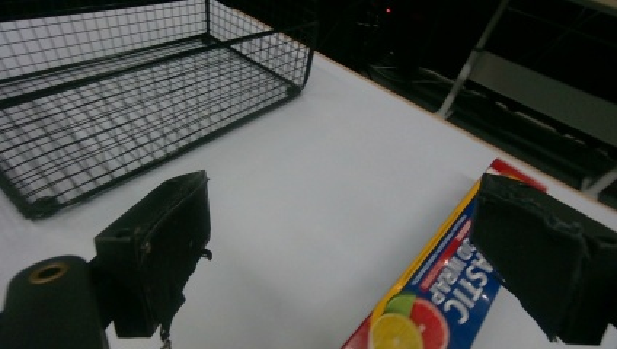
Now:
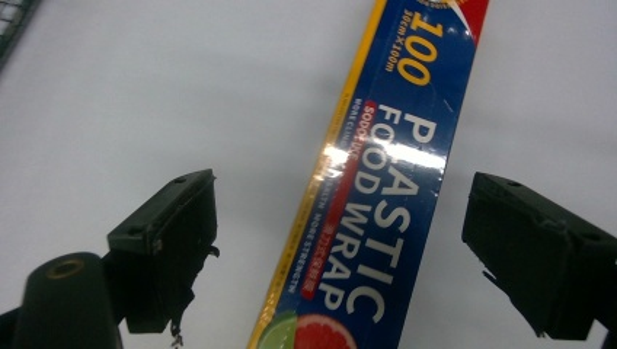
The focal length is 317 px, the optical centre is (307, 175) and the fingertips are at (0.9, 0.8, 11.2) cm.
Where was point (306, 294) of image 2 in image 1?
[422, 289]
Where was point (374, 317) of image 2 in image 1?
[459, 321]
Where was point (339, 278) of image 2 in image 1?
[442, 290]
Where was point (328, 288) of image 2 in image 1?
[435, 292]
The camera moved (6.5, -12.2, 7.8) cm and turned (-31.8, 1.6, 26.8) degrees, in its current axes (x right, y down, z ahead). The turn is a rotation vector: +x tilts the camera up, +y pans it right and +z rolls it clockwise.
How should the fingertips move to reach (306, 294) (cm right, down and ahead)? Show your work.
In image 1: (422, 289)
Lens distortion: small
Without the rotation = (422, 289) rotated by (31.8, -1.6, -26.8) degrees = (410, 51)
Shift in y = 51 - 294 = -243 px
Pixels from centre = 51 - 175 = -124 px
Depth = (focal length * move down - pixels from centre * move ahead) / shift = (317 * (-12.2) - (-124) * 7.8) / (-243) = (-3867.4 - (-967.2)) / (-243) = -2900.2 / (-243) = 11.9 cm
Right of the camera = (x - centre x) * depth / focal length = (306 - 307) * 11.9 / 317 = 0.0 cm
Down from the camera = (y - centre y) * depth / focal length = (294 - 175) * 11.9 / 317 = 4.5 cm
From the fingertips = (right, down, depth) - fingertips = (0.0, 4.5, 11.9) - (0.9, 0.8, 11.2) = (-0.9, 3.7, 0.7) cm
Would the fingertips close on that exact spot? no
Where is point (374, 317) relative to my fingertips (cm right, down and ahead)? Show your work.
In image 1: (459, 321)
Lens distortion: small
Without the rotation = (459, 321) rotated by (31.8, -1.6, -26.8) degrees = (451, 64)
Shift in y = 64 - 317 = -253 px
Pixels from centre = 64 - 175 = -111 px
Depth = (focal length * move down - pixels from centre * move ahead) / shift = (317 * (-12.2) - (-111) * 7.8) / (-253) = (-3867.4 - (-865.8)) / (-253) = -3001.6 / (-253) = 11.9 cm
Right of the camera = (x - centre x) * depth / focal length = (374 - 307) * 11.9 / 317 = 2.5 cm
Down from the camera = (y - centre y) * depth / focal length = (317 - 175) * 11.9 / 317 = 5.3 cm
From the fingertips = (right, down, depth) - fingertips = (2.5, 5.3, 11.9) - (0.9, 0.8, 11.2) = (1.6, 4.5, 0.7) cm
Would the fingertips close on that exact spot? no
